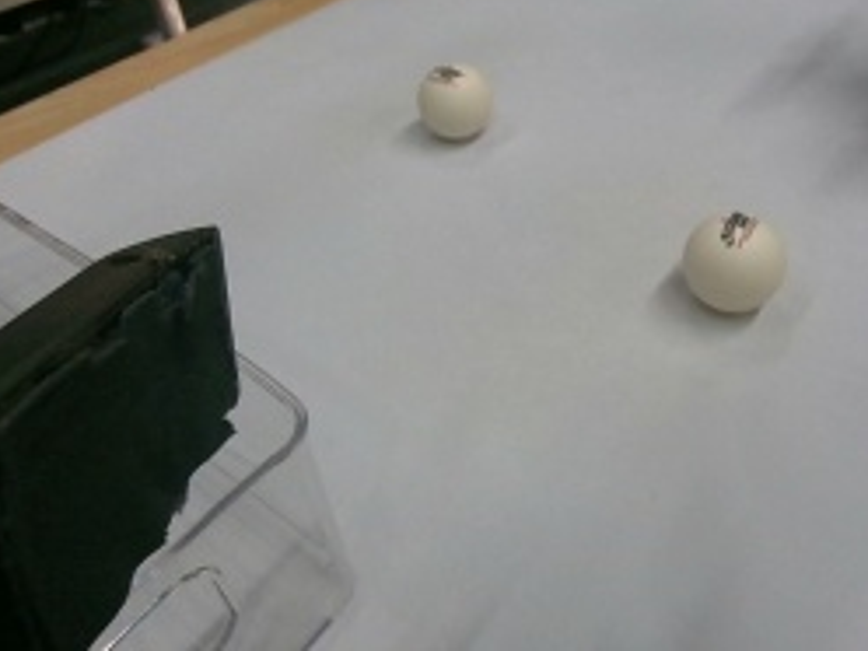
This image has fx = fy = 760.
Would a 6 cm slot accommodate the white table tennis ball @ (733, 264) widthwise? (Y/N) Y
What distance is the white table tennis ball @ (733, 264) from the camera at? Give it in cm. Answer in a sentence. The depth is 28.8 cm.
